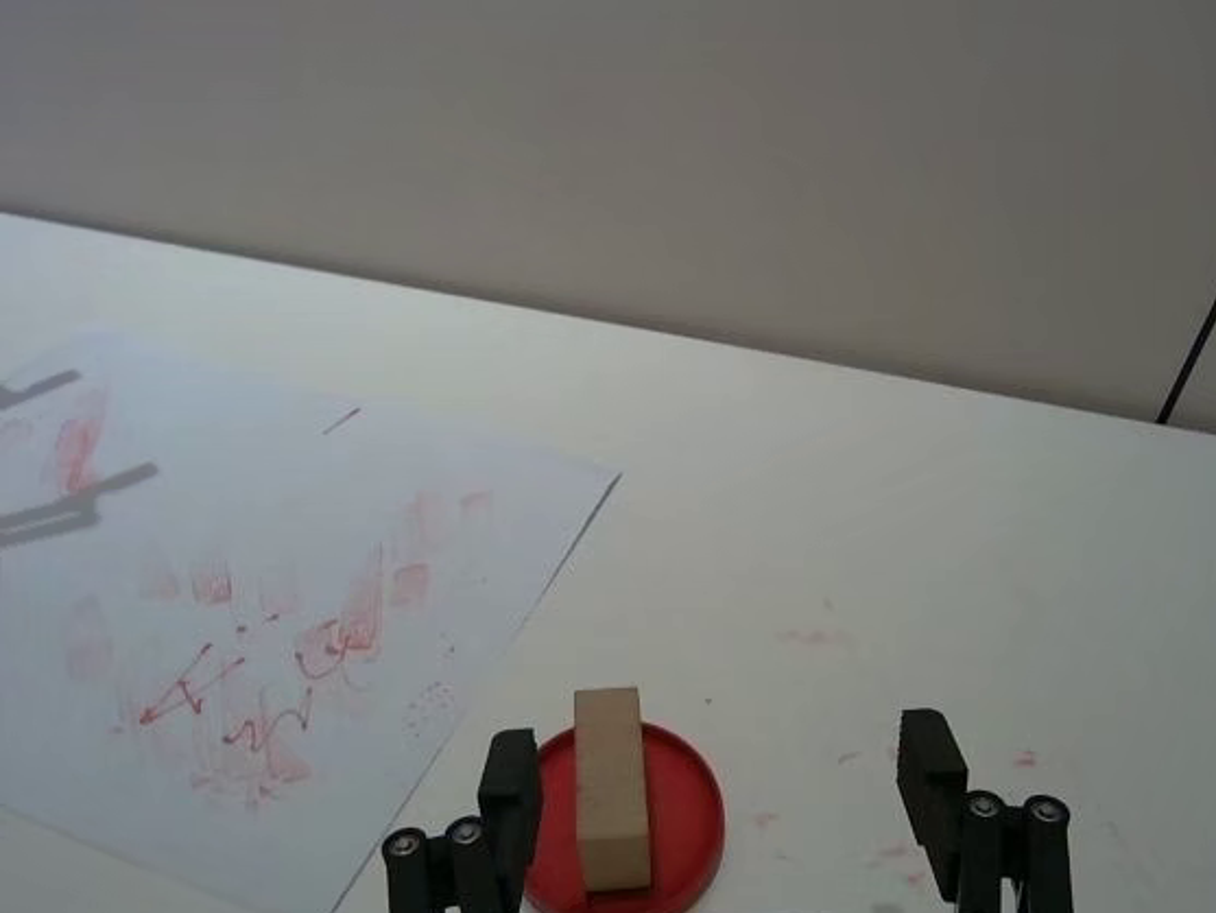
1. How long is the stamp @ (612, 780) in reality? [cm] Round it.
6 cm
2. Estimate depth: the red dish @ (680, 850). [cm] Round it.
27 cm
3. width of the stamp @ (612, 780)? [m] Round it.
0.02 m
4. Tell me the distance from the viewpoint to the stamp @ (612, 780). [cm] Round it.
24 cm
